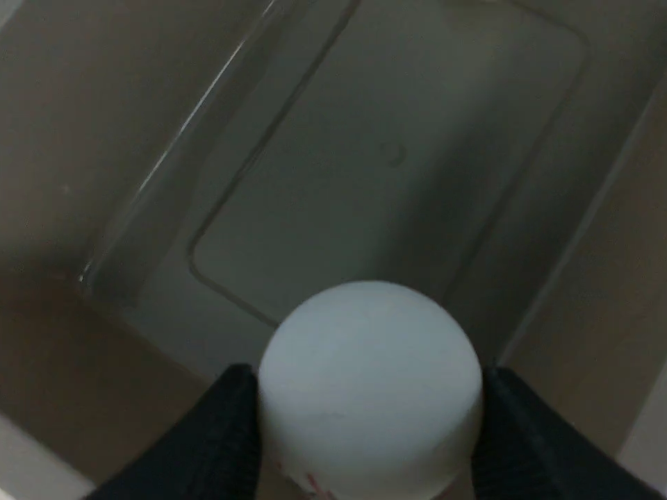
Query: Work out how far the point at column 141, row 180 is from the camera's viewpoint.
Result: 10.5 inches
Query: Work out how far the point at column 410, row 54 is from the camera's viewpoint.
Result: 10.9 inches
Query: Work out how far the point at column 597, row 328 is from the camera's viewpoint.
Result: 7.5 inches
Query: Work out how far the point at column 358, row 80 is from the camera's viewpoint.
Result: 10.9 inches
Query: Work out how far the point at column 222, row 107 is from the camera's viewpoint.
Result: 11.0 inches
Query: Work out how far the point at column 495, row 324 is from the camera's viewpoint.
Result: 9.6 inches
